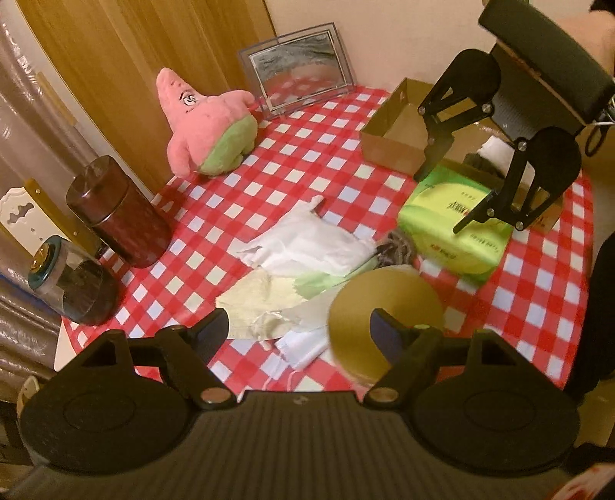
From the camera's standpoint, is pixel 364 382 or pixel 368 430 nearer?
pixel 368 430

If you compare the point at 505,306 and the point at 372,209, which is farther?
the point at 372,209

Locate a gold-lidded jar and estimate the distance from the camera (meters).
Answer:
(376, 292), 0.212 meters

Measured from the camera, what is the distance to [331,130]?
0.52 metres

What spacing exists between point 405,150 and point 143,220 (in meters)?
0.42

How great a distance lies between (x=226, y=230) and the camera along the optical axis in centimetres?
45.4

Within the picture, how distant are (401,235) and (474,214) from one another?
0.368ft

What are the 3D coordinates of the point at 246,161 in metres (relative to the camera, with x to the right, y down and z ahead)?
(-0.102, -0.158, 0.530)

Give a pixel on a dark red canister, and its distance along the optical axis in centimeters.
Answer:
(119, 212), 37.5 centimeters

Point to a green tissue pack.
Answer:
(437, 221)

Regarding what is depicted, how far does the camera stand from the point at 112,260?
1.613 feet

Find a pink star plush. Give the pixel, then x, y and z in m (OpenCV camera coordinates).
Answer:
(208, 123), at (-0.157, -0.205, 0.444)

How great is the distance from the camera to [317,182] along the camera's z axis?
45.9 cm

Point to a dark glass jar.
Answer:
(73, 281)

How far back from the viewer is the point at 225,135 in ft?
1.52

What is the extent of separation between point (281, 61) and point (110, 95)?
345 mm

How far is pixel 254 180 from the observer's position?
49.9cm

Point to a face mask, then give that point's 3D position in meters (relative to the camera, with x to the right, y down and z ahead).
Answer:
(300, 346), at (0.000, 0.119, 0.320)

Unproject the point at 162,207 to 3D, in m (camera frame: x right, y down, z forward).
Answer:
(-0.278, -0.073, 0.532)

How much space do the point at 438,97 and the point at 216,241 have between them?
0.37 m

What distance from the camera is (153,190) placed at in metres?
0.55

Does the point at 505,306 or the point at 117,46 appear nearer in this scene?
the point at 505,306

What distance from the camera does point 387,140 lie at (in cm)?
38.2
